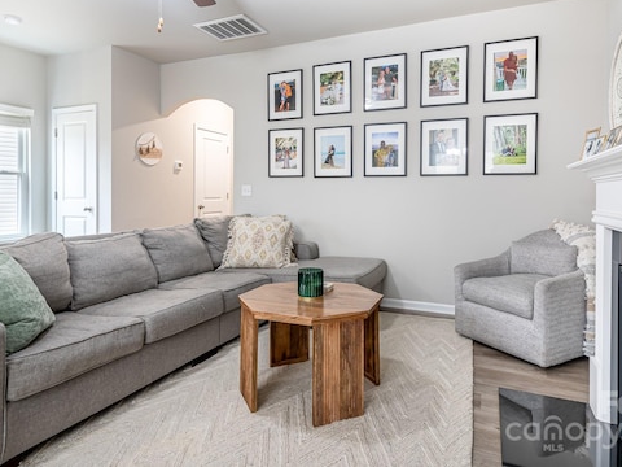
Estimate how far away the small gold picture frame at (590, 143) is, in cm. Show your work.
Opposite edges: (600, 127), (580, 158)
Actual span ≈ 21.1 cm
Span in pixels = sqrt((600 - 580)^2 + (158 - 127)^2) = 37 px
Focal length ≈ 420 px
Depth = focal length * actual span / span in pixels = 420 * 21.1 / 37 = 239.5 cm
